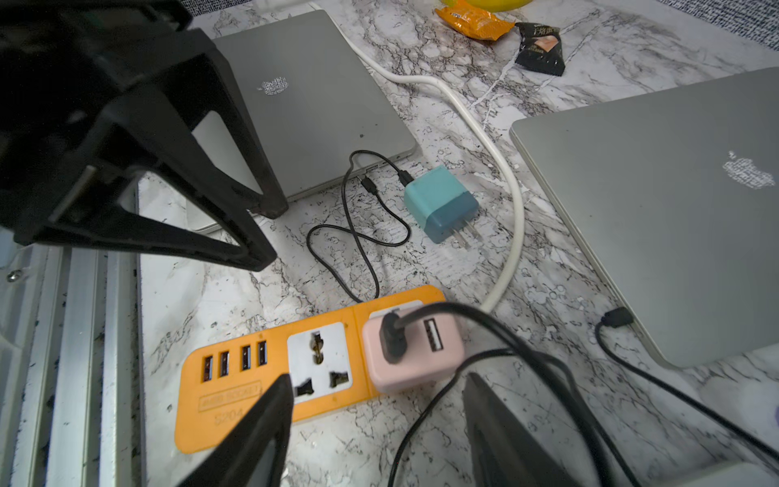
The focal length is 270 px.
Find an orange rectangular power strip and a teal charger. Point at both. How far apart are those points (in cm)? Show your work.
Orange rectangular power strip: pixel (228, 371), depth: about 15.5 cm
Teal charger: pixel (442, 205), depth: about 21.0 cm
Difference across the image: about 16.4 cm
Depth difference = 21.0 - 15.5 = 5.5 cm
Total distance = sqrt(difference across the image^2 + depth difference^2) = sqrt(16.4^2 + 5.5^2) = 17.3 cm
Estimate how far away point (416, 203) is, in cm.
21.7
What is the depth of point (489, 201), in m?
0.243
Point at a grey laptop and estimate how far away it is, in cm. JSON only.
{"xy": [655, 169], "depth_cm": 23.3}
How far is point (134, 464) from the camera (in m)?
0.166
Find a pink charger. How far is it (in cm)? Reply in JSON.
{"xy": [434, 356], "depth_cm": 11.1}
